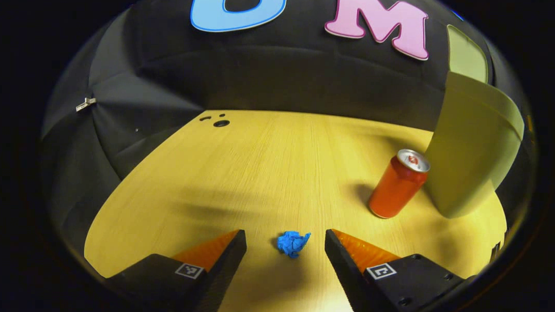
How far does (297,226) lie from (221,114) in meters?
0.491

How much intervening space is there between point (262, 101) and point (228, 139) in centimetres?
20.6

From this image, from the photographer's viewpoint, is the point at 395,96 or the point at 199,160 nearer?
the point at 199,160

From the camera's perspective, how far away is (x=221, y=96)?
0.512m

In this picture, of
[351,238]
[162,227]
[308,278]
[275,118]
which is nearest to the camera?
[351,238]

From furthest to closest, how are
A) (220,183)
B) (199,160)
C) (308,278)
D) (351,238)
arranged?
(199,160) → (220,183) → (308,278) → (351,238)

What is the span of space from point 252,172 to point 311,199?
0.401ft

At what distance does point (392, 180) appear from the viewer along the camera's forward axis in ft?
0.591

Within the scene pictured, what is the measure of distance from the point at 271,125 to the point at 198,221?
345 mm

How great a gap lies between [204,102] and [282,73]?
30.0cm

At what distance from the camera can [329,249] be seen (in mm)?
121

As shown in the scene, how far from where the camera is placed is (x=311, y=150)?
0.367 meters

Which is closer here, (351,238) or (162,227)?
(351,238)

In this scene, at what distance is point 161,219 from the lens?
201 millimetres

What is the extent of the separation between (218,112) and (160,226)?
0.485m

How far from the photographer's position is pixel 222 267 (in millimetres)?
79

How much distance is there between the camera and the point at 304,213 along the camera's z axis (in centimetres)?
23.0

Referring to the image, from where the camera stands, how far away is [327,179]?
11.45 inches

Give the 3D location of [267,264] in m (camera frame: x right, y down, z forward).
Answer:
(-0.014, 0.151, 0.162)

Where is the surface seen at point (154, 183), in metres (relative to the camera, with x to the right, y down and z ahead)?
(-0.251, 0.062, 0.265)

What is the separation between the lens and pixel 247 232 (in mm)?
201

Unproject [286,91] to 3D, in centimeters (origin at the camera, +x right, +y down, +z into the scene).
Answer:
(2.5, -22.7, 47.8)
